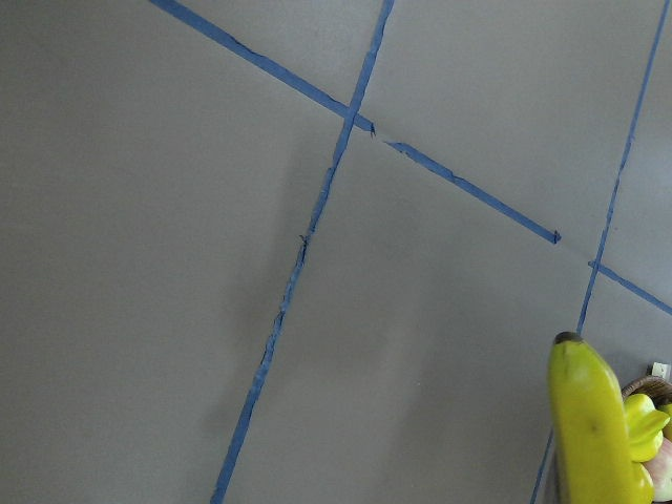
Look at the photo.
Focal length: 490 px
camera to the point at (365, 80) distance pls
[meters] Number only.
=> 0.410
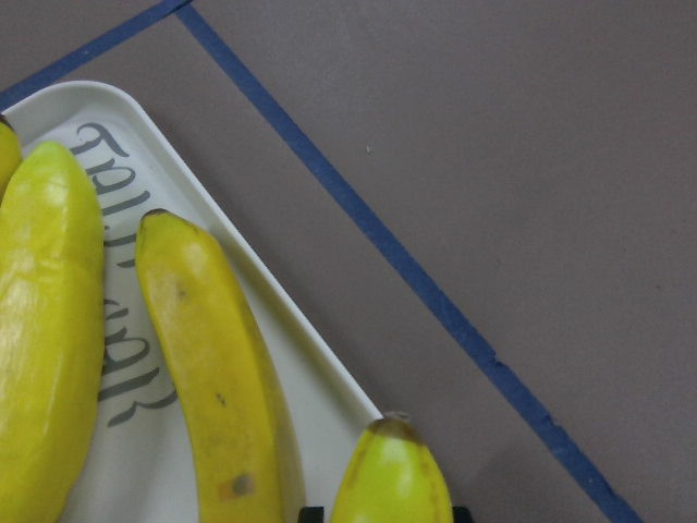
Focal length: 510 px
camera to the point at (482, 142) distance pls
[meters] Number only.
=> 0.241
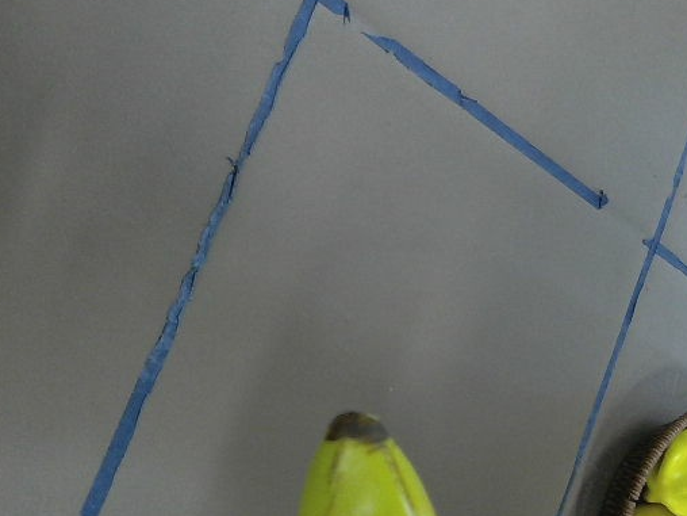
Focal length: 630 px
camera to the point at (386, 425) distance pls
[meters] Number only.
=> 0.428
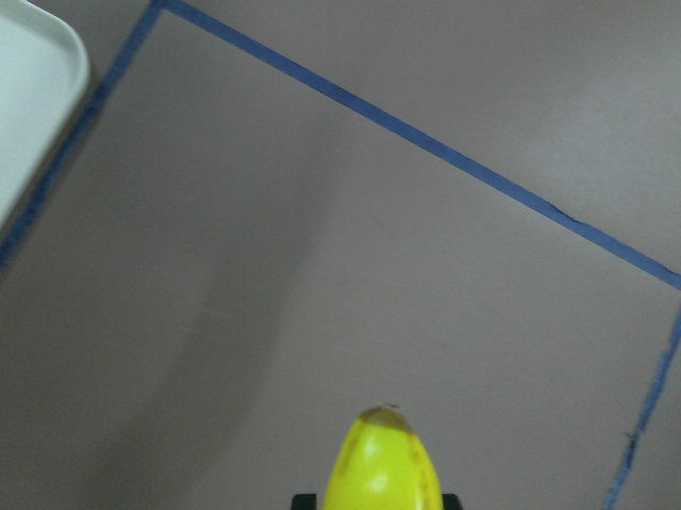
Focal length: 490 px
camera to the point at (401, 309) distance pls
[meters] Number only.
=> 0.316
